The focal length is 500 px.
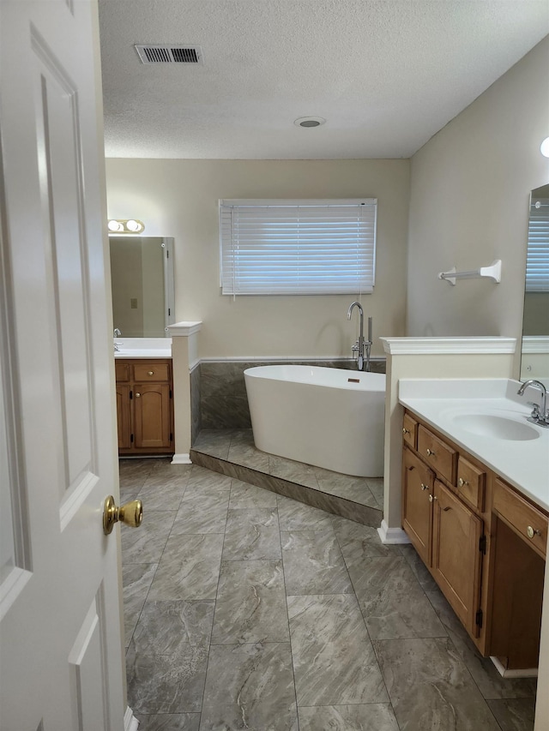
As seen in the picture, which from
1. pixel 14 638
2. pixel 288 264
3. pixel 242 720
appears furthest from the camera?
pixel 288 264

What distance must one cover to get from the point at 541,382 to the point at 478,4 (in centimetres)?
170

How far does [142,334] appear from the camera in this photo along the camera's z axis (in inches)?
184

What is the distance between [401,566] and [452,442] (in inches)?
36.1

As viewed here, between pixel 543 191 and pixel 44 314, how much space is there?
2.50 metres

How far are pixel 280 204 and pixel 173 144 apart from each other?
1056 mm

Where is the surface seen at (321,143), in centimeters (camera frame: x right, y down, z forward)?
(38, -179, 401)

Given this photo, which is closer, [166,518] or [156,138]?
[166,518]

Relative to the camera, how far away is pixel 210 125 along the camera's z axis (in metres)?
3.58

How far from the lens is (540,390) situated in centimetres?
232

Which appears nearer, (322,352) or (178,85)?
(178,85)

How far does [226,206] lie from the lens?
14.9ft

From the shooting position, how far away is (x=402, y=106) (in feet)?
10.6

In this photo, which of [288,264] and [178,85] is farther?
[288,264]

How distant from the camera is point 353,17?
2230 mm

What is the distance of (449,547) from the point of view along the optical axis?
2.07m

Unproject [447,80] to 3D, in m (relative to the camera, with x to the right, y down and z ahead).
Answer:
(0.99, -1.64, 2.85)

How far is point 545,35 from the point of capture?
235 cm

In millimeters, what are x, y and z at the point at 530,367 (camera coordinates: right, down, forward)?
(1294, 9, 2508)

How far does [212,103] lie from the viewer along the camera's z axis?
10.4 feet

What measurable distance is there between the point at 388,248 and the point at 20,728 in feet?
14.9

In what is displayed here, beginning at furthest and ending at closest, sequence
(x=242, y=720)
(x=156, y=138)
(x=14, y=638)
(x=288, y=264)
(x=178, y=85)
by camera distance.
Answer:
(x=288, y=264) > (x=156, y=138) > (x=178, y=85) > (x=242, y=720) > (x=14, y=638)

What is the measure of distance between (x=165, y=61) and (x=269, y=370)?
2.58 meters
